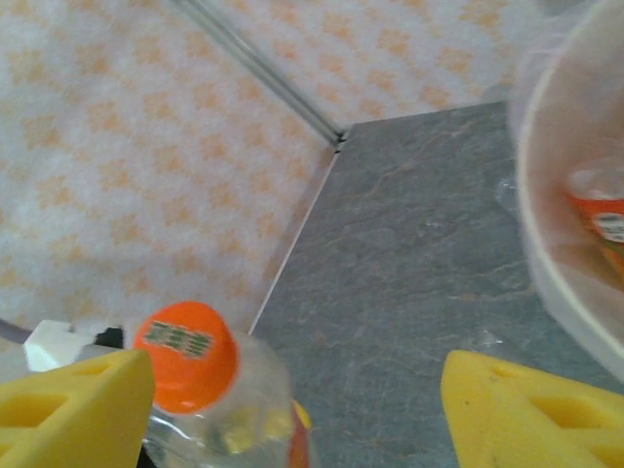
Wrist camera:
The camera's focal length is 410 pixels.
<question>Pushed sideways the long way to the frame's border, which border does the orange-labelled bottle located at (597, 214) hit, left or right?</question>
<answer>left</answer>
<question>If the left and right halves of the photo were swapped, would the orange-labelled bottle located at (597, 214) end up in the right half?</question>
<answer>no</answer>
